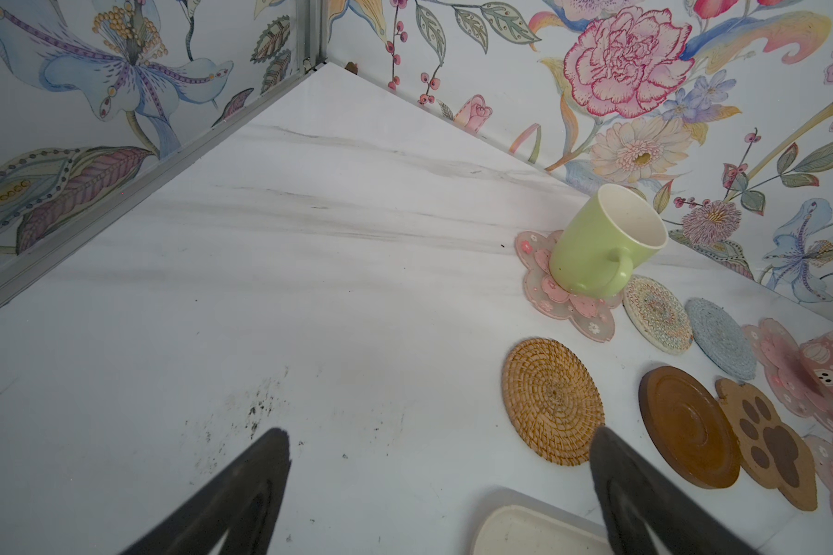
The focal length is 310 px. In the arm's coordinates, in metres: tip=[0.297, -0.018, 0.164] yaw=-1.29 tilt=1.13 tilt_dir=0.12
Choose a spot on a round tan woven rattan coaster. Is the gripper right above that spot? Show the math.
Round tan woven rattan coaster: pixel (550, 394)
Where the gripper would land: (366, 489)
Offset right in the picture ~ 0.162 m
Offset up in the picture ~ 0.070 m
Picture right, in the arm's axes = (cos(yaw), sin(yaw)) = (cos(-1.29), sin(-1.29)) = (0.277, -0.961)
Picture up, in the arm's axes = (-sin(yaw), cos(yaw)) = (0.961, 0.277)
Move = offset right * picture right + offset up * picture up = 0.162 * (0.277, -0.961) + 0.070 * (0.961, 0.277) = (0.112, -0.136) m
Target = tip + move = (0.297, -0.018) + (0.112, -0.136) = (0.409, -0.154) m
Distance to move = sqrt(0.112**2 + (-0.136)**2) = 0.176 m
Lined up (within 0.02 m)? 0.176 >= 0.02, so no
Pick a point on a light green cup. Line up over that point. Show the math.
Light green cup: pixel (615, 234)
Where the gripper would land: (366, 489)
Offset right in the picture ~ 0.195 m
Offset up in the picture ~ 0.182 m
Picture right, in the arm's axes = (cos(yaw), sin(yaw)) = (cos(-1.29), sin(-1.29)) = (0.277, -0.961)
Picture up, in the arm's axes = (-sin(yaw), cos(yaw)) = (0.961, 0.277)
Move = offset right * picture right + offset up * picture up = 0.195 * (0.277, -0.961) + 0.182 * (0.961, 0.277) = (0.229, -0.137) m
Target = tip + move = (0.297, -0.018) + (0.229, -0.137) = (0.526, -0.155) m
Distance to move = sqrt(0.229**2 + (-0.137)**2) = 0.267 m
Lined up before moving (within 0.02 m)? 0.267 >= 0.02, so no
